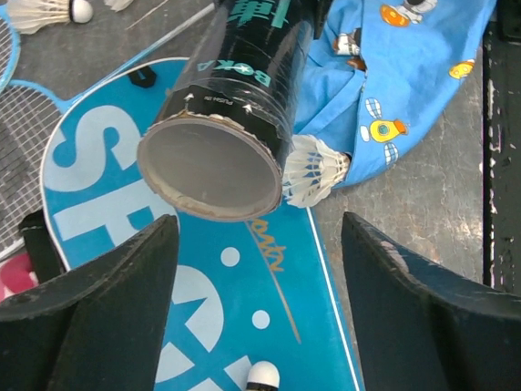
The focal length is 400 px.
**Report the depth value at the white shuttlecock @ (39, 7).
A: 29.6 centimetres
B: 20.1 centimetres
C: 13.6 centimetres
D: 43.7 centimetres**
D: 43.7 centimetres

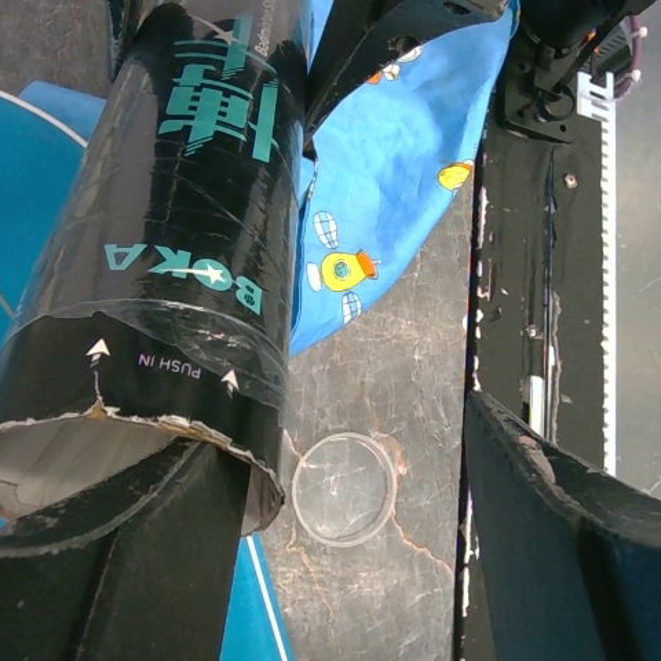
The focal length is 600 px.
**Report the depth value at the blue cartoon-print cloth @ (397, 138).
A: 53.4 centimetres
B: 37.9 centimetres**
B: 37.9 centimetres

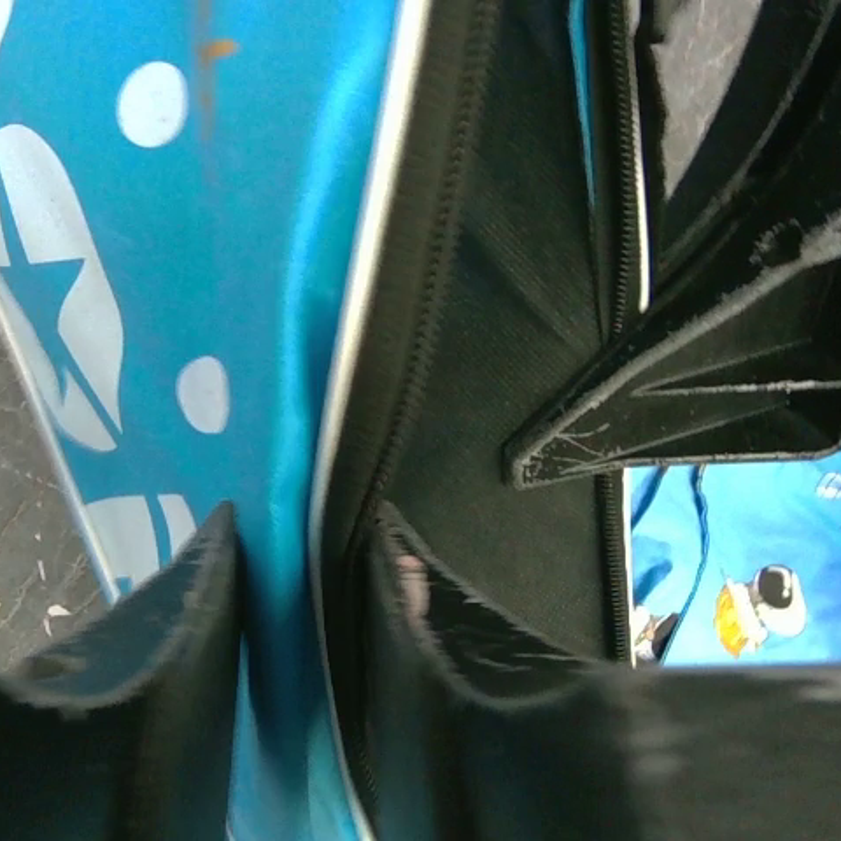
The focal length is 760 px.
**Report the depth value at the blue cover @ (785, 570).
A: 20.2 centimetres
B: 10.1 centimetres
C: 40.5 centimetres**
C: 40.5 centimetres

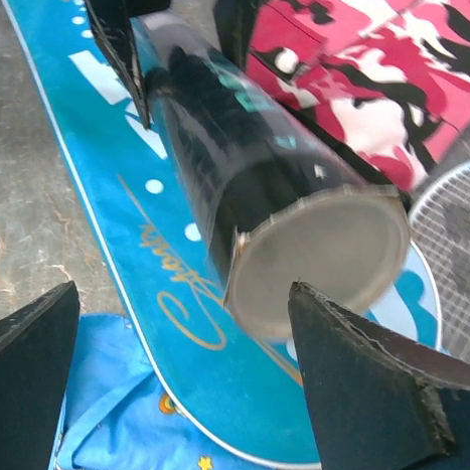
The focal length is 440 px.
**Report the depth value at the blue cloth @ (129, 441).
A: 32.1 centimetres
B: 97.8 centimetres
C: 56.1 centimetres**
A: 32.1 centimetres

